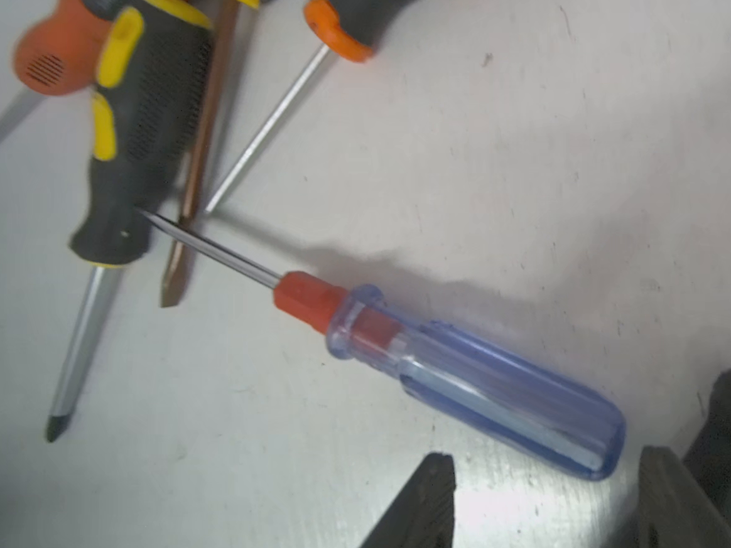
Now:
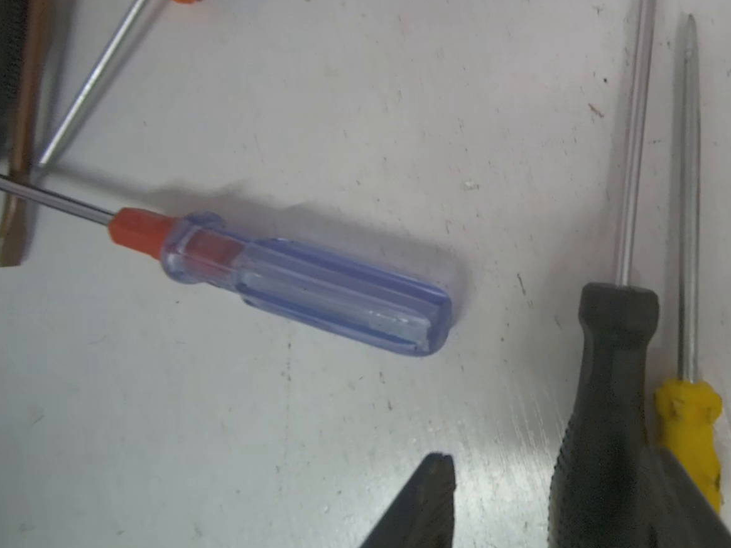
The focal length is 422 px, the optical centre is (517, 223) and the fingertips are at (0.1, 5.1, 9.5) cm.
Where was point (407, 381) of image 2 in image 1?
[558, 489]
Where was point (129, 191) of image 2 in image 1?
[286, 246]
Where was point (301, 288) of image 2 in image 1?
[466, 387]
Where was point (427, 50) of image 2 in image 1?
[613, 131]
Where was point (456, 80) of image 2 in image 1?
[643, 167]
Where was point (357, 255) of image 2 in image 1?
[515, 346]
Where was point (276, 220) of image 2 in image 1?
[430, 294]
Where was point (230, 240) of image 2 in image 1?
[393, 322]
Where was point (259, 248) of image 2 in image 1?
[425, 339]
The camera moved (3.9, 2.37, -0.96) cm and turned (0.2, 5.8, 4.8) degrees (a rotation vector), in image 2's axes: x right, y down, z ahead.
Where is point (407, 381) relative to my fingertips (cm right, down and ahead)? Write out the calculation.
Same point in image 1: (558, 489)
Lens distortion: small
With the camera's turn undone = (558, 489) rotated by (-0.2, -5.8, -4.8) degrees = (537, 487)
Parallax in x = 537 − 407 = 130 px
Pixels from centre = 537 − 517 = 20 px
Depth = (focal length × move right − pixels from centre × move ahead) / parallax = (422 × 3.9 − 20 × (-0.96)) / 130 = (1645.8 − (-19.2)) / 130 = 1665 / 130 = 12.8 cm
Right of the camera ≈ -3.4 cm
Down from the camera ≈ 4.5 cm
Offset = (right, down, depth) − fingertips = (-3.4, 4.5, 12.8) − (0.1, 5.1, 9.5) = (-3.5, -0.6, 3.3) cm
Between the fingers? no
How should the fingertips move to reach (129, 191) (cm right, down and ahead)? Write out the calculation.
Same point in image 1: (286, 246)
Lens distortion: small
With the camera's turn undone = (286, 246) rotated by (-0.2, -5.8, -4.8) degrees = (230, 271)
Parallax in x = 230 − 129 = 101 px
Pixels from centre = 230 − 517 = -287 px
Depth = (focal length × move right − pixels from centre × move ahead) / parallax = (422 × 3.9 − (-287) × (-0.96)) / 101 = (1645.8 − 275.52) / 101 = 1370.28 / 101 = 13.6 cm
Right of the camera = (x − centre x) × depth / focal length = (129 − 517) × 13.6 / 422 = -12.5 cm
Down from the camera = (y − centre y) × depth / focal length = (191 − 223) × 13.6 / 422 = -1.0 cm
Offset = (right, down, depth) − fingertips = (-12.5, -1.0, 13.6) − (0.1, 5.1, 9.5) = (-12.6, -6.1, 4.1) cm
Between the fingers? no
